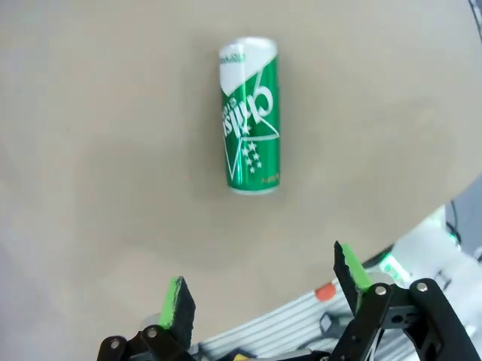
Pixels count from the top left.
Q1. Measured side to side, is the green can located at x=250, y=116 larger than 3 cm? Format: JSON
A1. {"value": true}

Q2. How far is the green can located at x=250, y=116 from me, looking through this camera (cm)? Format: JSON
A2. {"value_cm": 22.2}

